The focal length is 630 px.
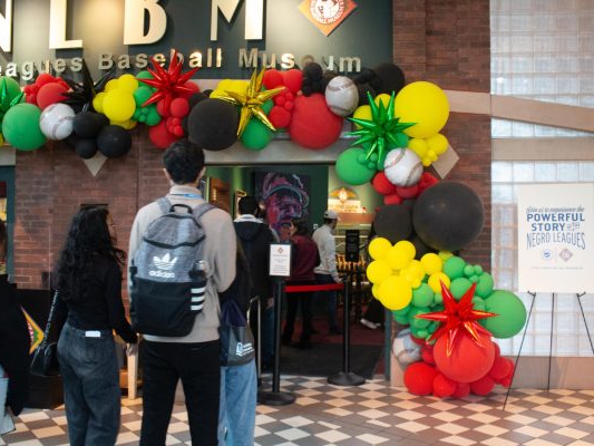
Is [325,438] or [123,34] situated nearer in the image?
[325,438]

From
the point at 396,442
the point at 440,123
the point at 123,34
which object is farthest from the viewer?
the point at 123,34

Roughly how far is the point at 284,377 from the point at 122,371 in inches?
60.8

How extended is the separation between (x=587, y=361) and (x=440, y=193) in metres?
2.21

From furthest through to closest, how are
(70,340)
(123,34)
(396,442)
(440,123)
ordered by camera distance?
(123,34) → (440,123) → (396,442) → (70,340)

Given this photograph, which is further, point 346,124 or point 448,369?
point 346,124

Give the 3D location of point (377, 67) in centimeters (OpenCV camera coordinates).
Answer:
(72, -140, 566)

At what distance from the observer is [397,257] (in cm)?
503

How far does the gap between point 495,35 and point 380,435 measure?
150 inches

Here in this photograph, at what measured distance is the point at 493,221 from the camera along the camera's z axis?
5.83 meters

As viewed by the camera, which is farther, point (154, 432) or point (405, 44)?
point (405, 44)

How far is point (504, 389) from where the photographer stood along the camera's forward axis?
5.58 m

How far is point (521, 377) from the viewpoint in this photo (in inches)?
224

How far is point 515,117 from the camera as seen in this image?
5785mm

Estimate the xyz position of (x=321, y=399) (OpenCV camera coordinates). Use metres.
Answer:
(0.20, 1.46, 5.19)

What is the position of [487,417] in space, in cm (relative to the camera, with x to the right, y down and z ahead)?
(145, 148, 477)

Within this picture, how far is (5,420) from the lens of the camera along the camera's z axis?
264 centimetres

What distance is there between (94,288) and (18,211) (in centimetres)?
392

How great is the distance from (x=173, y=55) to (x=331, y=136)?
5.25 feet

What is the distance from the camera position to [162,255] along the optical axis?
7.97ft

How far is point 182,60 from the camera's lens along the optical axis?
5990mm

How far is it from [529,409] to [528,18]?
3523mm

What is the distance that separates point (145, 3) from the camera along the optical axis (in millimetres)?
6245
